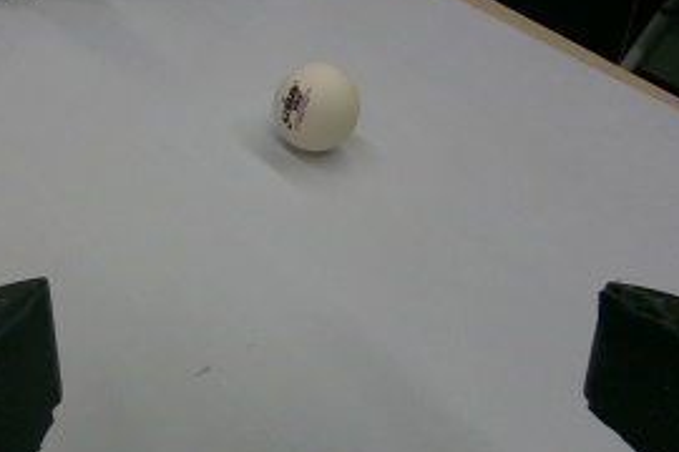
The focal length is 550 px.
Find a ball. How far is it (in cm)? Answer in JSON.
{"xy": [315, 106], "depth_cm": 23.6}
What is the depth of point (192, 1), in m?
0.345
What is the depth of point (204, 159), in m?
0.245
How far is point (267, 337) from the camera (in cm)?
18.8
